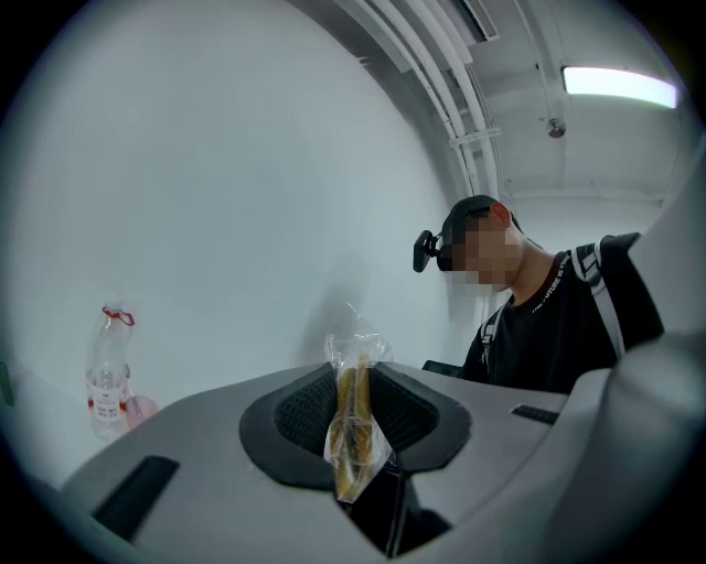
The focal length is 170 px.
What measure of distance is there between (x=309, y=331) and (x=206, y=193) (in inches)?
17.63

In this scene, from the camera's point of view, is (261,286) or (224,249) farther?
(261,286)

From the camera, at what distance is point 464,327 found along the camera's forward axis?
5.310 ft

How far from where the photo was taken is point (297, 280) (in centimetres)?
45.2

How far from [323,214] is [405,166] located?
770 mm

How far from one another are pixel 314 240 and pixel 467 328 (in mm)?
1876

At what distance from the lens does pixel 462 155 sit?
110.3 centimetres

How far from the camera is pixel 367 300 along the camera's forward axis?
668 millimetres

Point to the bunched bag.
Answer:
[356, 424]

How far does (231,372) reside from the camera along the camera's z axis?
322mm

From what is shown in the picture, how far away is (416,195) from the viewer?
39.32 inches

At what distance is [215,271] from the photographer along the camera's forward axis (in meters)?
0.306

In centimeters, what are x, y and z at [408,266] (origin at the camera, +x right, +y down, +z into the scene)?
(31.4, -8.5, 91.1)

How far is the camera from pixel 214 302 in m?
0.305

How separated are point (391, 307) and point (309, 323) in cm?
44.1

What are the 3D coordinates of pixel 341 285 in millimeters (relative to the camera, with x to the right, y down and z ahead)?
(-40, 17, 566)

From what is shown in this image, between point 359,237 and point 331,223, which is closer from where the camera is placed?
point 331,223

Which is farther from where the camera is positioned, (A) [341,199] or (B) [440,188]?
(B) [440,188]
